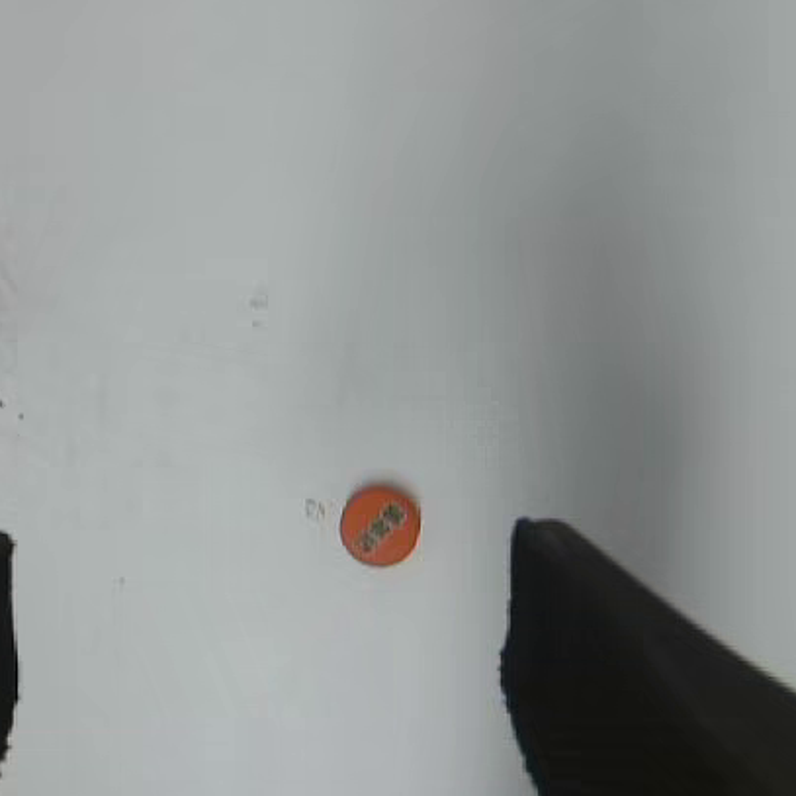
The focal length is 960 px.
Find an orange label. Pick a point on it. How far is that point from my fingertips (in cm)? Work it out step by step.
Where the fingertips would meet: pixel (263, 601), depth ≈ 12.1 cm
Orange label: pixel (382, 515), depth ≈ 34.6 cm
Forward = object depth − fingertip depth = 34.6 − 12.1 = 22.5 cm
Right of the fingertips ≈ 4.1 cm
Down from the fingertips ≈ 1.6 cm
Distance = √(forward² + right² + down²) = √(22.5² + 4.1² + 1.6²) = 22.9 cm
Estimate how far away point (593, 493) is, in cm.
34.7
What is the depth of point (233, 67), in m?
0.370
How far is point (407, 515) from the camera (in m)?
0.345
